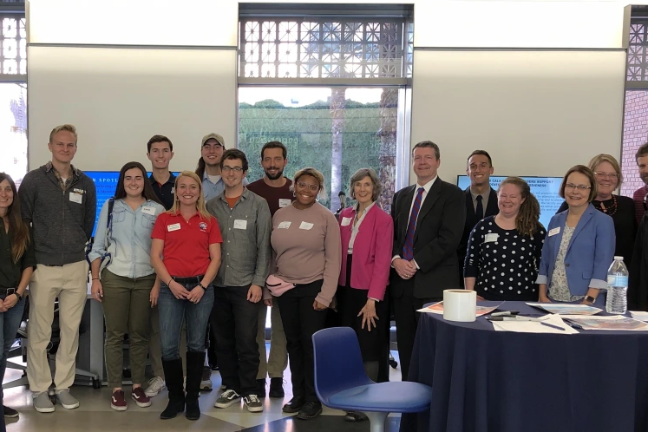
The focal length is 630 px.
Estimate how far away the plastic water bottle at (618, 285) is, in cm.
270.9
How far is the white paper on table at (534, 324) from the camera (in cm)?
230.1
